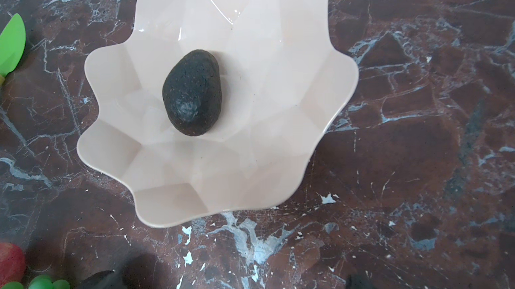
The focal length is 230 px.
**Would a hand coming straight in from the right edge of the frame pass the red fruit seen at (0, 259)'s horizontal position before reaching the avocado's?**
No.

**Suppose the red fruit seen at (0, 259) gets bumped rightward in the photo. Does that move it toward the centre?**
Yes.

